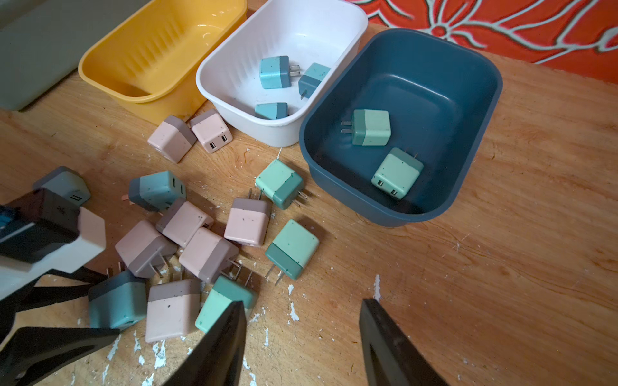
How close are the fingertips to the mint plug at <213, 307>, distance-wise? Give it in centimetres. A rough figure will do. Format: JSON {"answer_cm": 15}
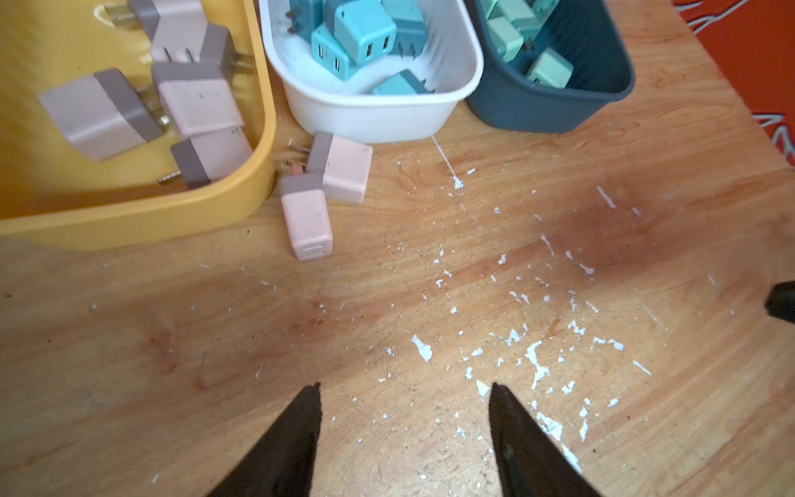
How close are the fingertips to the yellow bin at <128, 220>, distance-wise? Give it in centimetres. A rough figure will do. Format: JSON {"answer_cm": 15}
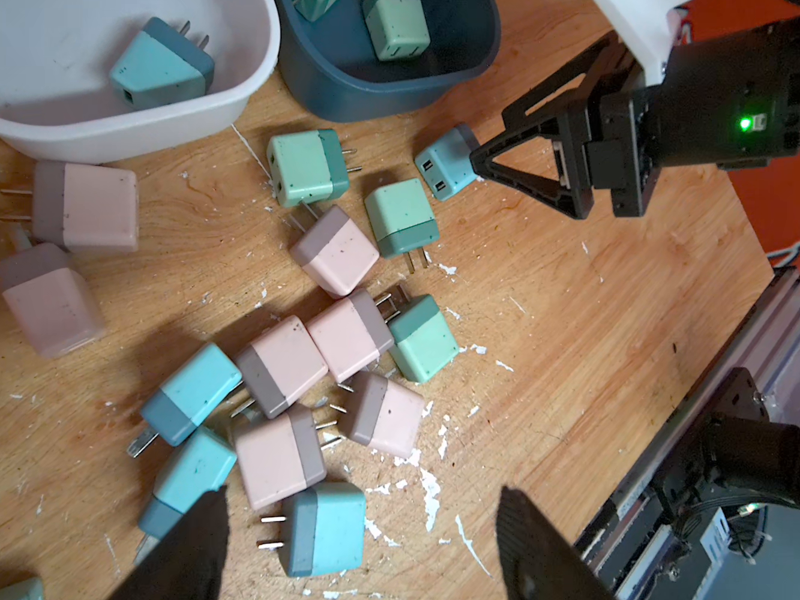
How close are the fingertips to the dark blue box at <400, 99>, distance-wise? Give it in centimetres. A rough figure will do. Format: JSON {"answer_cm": 24}
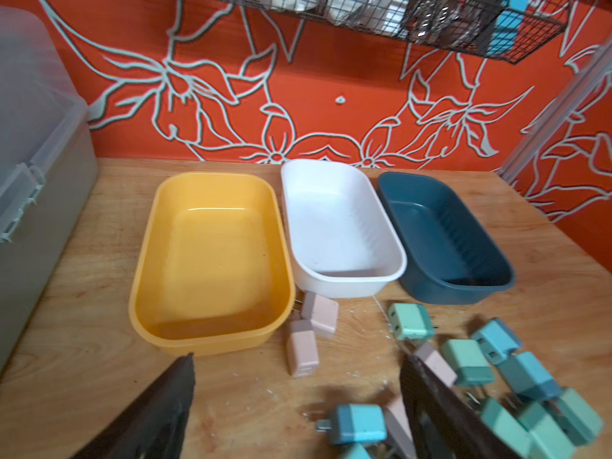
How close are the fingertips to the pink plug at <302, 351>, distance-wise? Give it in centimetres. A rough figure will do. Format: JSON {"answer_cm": 19}
